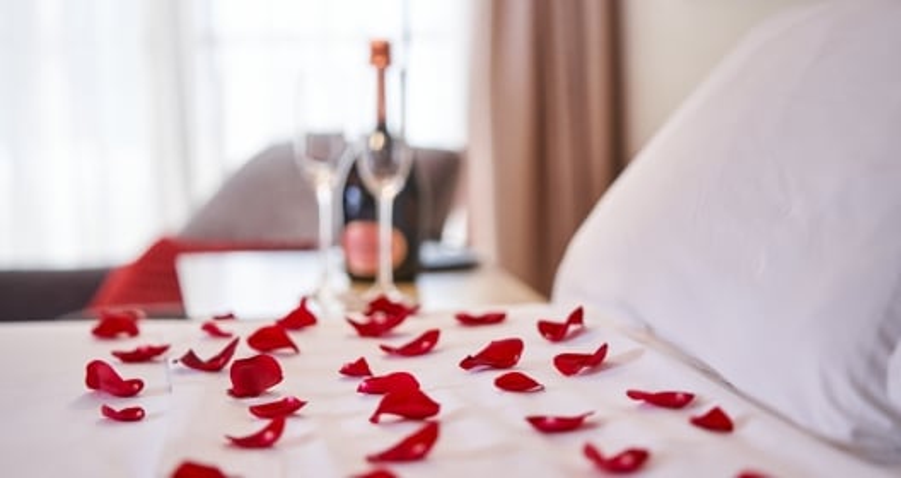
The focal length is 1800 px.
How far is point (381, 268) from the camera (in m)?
1.92
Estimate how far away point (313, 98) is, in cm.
191.6
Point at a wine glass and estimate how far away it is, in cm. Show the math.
Location: (323, 168)
Edge pixels: (319, 70), (331, 311)
Size in the image = sqrt((331 - 319)^2 + (311 - 70)^2) = 241 px
Real size ≈ 25.7 cm
Depth = focal length * real size / size in the image = 1800 * 25.7 / 241 = 192.0 cm
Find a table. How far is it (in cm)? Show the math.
Location: (302, 272)
Edge pixels: (180, 282), (545, 299)
Size in the image = sqrt((545 - 180)^2 + (299 - 282)^2) = 365 px
Real size ≈ 40.9 cm
Depth = focal length * real size / size in the image = 1800 * 40.9 / 365 = 201.7 cm
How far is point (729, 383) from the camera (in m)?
1.38
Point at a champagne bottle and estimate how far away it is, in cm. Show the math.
Location: (367, 205)
Edge pixels: (374, 277), (381, 40)
Size in the image = sqrt((381 - 374)^2 + (277 - 40)^2) = 237 px
Real size ≈ 26.6 cm
Depth = focal length * real size / size in the image = 1800 * 26.6 / 237 = 202.0 cm
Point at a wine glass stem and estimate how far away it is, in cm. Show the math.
Location: (325, 231)
Edge pixels: (325, 186), (326, 287)
Size in the image = sqrt((326 - 325)^2 + (287 - 186)^2) = 101 px
Real size ≈ 11.1 cm
Depth = focal length * real size / size in the image = 1800 * 11.1 / 101 = 197.8 cm
